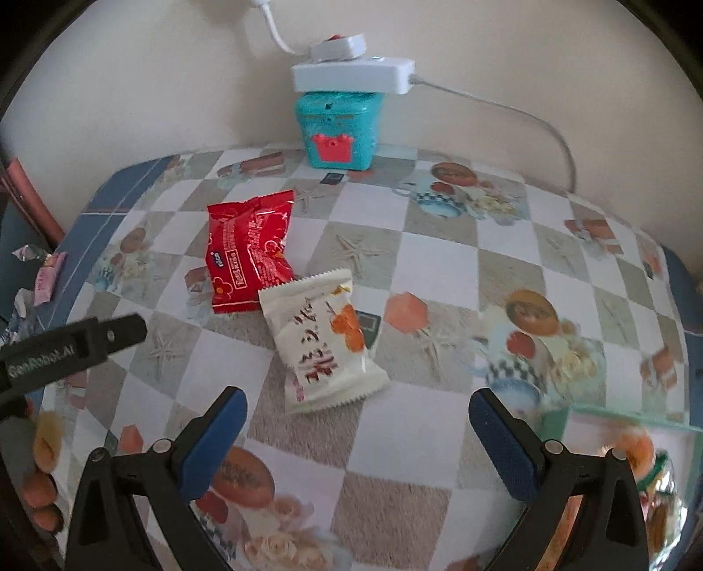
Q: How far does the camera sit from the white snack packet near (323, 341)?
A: 158 mm
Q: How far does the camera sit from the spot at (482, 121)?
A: 229 mm
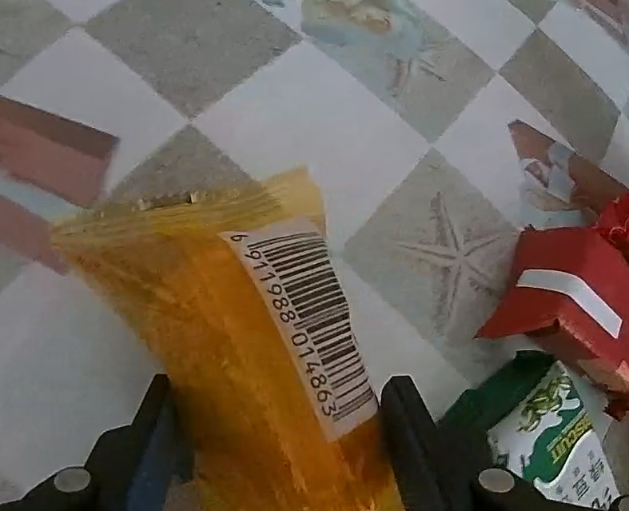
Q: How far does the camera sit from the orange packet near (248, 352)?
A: 94 mm
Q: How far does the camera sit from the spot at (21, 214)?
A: 137 mm
